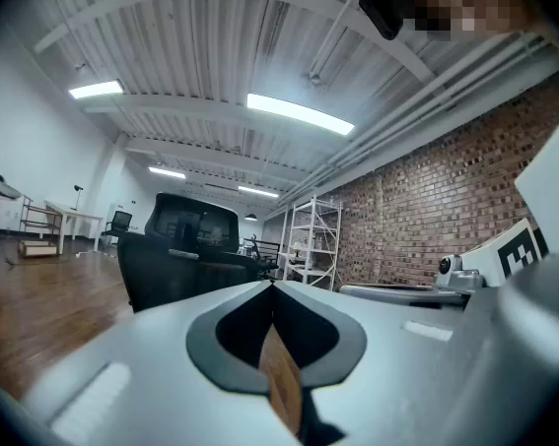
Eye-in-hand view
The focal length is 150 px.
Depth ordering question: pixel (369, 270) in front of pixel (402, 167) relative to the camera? No
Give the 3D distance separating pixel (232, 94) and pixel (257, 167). 1.93m
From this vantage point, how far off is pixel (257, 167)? 3.51m
